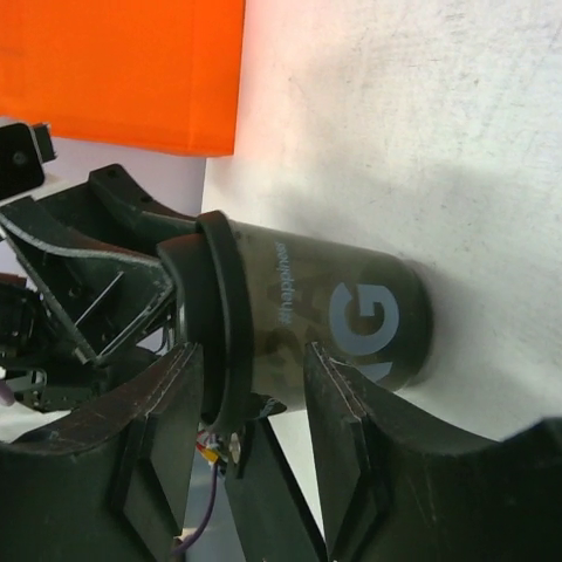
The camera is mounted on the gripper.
the orange paper bag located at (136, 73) along-axis offset from the jaw tips: 389 millimetres
side shift to align with the orange paper bag: left 120 millimetres
